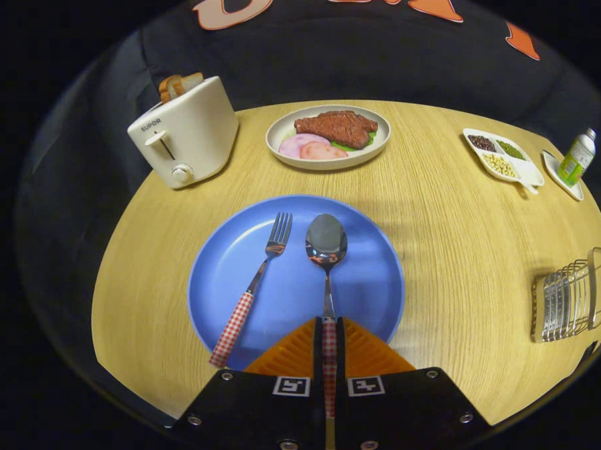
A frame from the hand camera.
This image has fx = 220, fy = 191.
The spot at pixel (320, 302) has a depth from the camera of 18.6 centimeters.
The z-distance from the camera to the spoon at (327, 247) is 18.8 centimeters.
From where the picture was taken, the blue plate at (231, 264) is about 22.1 centimeters away.
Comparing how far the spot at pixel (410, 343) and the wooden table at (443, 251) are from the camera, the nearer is the spot at pixel (410, 343).
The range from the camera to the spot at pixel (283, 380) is 6.3 centimeters.
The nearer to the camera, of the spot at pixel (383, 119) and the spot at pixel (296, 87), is the spot at pixel (383, 119).
